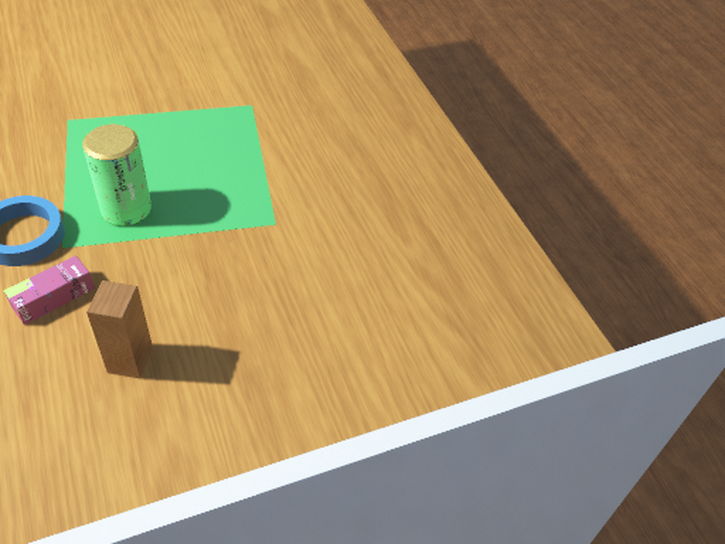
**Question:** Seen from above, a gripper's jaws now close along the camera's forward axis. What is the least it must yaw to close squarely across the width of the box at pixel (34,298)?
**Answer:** 41°.

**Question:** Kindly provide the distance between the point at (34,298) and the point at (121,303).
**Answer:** 0.164 m.

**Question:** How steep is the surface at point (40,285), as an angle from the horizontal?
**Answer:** 0°.

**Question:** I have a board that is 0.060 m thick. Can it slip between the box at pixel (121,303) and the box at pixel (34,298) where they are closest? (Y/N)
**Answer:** Y.

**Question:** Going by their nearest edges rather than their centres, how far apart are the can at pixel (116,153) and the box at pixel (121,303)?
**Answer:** 0.185 m.

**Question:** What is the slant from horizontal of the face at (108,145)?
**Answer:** 0°.

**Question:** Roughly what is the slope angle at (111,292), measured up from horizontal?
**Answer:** 0°.

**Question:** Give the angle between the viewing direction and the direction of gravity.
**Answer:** 41°.

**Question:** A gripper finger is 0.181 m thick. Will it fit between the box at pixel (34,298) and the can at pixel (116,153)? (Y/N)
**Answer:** N.

